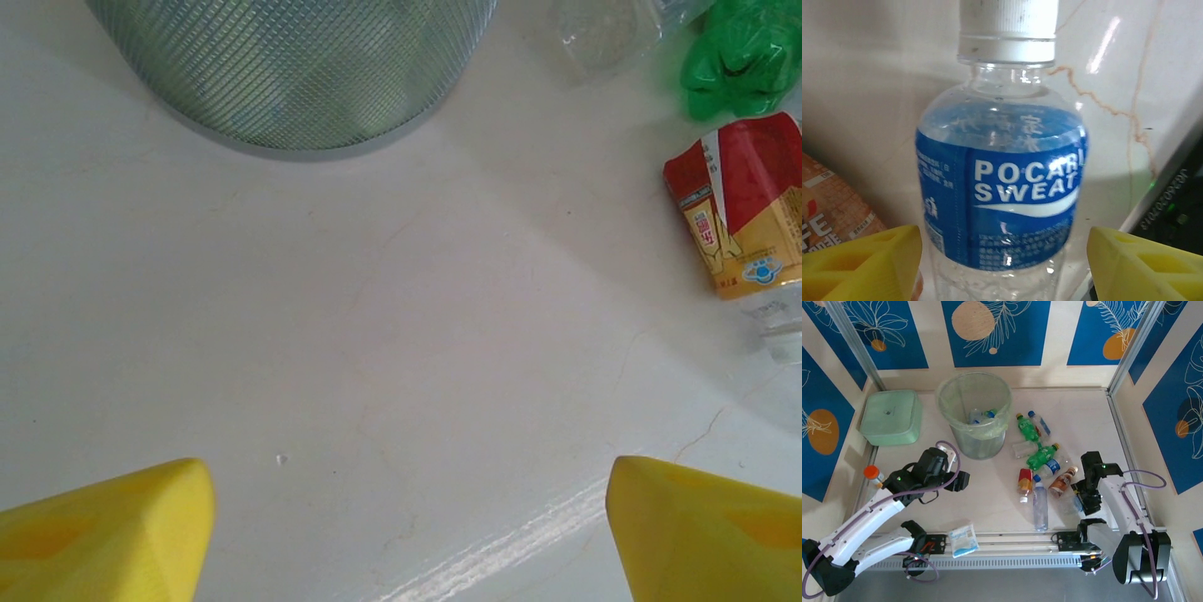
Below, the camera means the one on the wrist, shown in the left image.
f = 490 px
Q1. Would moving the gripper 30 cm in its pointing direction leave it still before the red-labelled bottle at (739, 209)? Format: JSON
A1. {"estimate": false}

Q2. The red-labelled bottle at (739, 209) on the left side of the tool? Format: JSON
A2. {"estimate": false}

